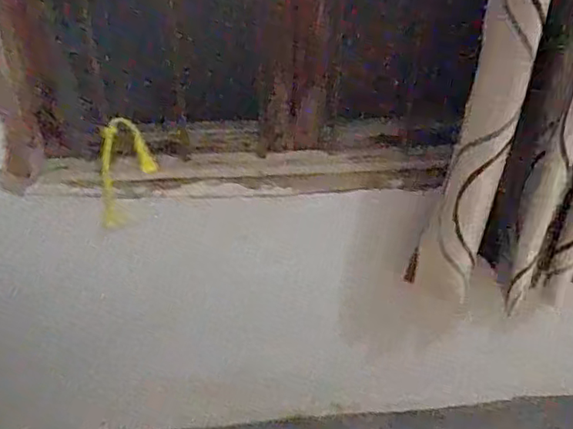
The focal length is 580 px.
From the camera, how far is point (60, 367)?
1.080 meters

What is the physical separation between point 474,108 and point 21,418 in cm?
94.5

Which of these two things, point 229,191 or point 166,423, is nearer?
point 229,191

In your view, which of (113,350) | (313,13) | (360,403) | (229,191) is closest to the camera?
(313,13)

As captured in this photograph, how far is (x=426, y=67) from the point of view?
93.5cm

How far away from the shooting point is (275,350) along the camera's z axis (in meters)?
1.163

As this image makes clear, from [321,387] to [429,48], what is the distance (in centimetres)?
70.6

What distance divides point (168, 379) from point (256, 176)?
481 mm

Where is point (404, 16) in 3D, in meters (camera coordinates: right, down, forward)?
(0.185, -0.310, 0.907)

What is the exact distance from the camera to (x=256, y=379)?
117.7 cm

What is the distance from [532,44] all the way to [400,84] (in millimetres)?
276

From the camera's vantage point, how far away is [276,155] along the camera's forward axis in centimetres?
97.3

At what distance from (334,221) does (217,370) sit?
401mm

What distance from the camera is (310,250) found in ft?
3.538

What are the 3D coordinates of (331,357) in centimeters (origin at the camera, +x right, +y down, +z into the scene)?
(9.2, 29.4, 118.8)

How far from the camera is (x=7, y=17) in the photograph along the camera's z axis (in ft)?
2.513

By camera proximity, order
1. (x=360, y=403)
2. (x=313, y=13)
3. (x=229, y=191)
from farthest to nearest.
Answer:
(x=360, y=403) > (x=229, y=191) > (x=313, y=13)

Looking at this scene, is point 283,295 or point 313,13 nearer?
point 313,13

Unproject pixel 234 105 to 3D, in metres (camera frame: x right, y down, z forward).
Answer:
(-0.083, -0.175, 0.932)

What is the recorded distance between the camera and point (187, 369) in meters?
1.166

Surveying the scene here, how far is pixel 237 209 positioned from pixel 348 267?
0.238 m

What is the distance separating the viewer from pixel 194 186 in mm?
974

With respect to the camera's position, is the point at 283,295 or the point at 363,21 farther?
the point at 283,295
